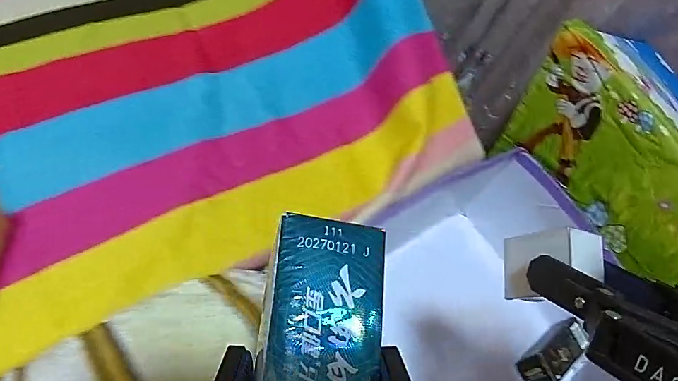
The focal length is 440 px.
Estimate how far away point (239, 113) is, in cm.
29.3
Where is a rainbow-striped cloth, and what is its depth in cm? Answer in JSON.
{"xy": [119, 38], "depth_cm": 30.1}
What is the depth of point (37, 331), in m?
0.176
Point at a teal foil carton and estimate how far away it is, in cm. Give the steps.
Location: (321, 343)
Edges: (262, 339), (380, 349)
Size in the image = √((380 − 262)² + (349 − 339)²) = 118 px
True size ≈ 2.9 cm
Depth = focal length × true size ÷ size in the image = 440 × 2.9 ÷ 118 = 10.8 cm
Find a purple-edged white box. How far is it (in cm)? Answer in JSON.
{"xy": [466, 319], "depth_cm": 39.9}
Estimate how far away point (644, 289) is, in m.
0.169
